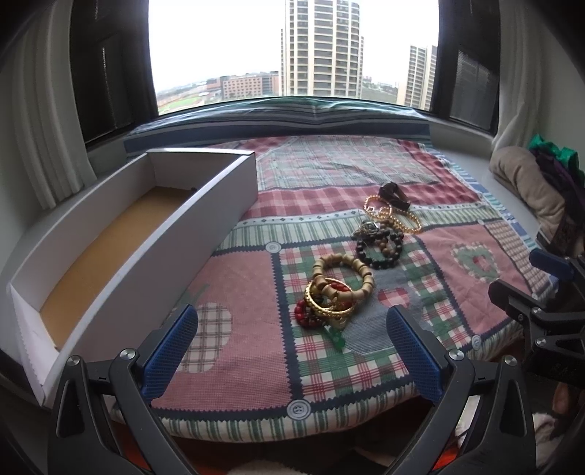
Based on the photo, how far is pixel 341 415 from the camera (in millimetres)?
173

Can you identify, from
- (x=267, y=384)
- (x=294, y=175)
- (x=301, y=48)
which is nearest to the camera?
(x=267, y=384)

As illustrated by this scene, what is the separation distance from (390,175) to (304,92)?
526 millimetres

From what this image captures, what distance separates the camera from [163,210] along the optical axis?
424 millimetres

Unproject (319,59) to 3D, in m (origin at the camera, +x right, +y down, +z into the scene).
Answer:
(0.115, -0.719, 0.669)

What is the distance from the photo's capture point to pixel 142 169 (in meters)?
0.446

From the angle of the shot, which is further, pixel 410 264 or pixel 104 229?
pixel 104 229

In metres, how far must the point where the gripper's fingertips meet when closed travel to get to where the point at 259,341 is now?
0.135

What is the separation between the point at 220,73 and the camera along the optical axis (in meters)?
0.654

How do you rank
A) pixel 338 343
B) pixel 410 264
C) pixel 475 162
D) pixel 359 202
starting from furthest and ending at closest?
pixel 475 162 → pixel 359 202 → pixel 410 264 → pixel 338 343

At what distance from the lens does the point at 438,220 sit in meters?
0.397

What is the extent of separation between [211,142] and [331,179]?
0.446m

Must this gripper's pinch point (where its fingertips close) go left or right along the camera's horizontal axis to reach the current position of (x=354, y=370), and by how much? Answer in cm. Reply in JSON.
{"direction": "right", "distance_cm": 6.8}

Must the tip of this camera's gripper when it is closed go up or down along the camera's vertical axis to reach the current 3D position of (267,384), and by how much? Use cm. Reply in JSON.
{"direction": "down", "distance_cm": 11.0}

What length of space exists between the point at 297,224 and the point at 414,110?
2.963ft

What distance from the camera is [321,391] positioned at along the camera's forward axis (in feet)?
0.621

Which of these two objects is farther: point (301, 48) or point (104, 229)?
point (301, 48)

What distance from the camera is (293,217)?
40.1 cm

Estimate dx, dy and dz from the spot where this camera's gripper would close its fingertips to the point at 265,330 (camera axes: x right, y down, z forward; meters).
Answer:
(-0.028, 0.068, 0.117)

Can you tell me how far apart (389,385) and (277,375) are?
11.9cm

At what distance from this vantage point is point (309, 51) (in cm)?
64.1

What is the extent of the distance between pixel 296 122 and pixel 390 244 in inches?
21.59

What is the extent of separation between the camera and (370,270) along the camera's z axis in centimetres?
31.2

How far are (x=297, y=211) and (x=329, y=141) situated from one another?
1.312 feet

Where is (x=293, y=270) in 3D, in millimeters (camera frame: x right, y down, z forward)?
(5, 39, 317)

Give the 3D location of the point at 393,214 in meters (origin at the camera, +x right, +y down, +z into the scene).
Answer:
(0.205, -0.055, 0.413)

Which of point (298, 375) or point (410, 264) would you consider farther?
point (410, 264)
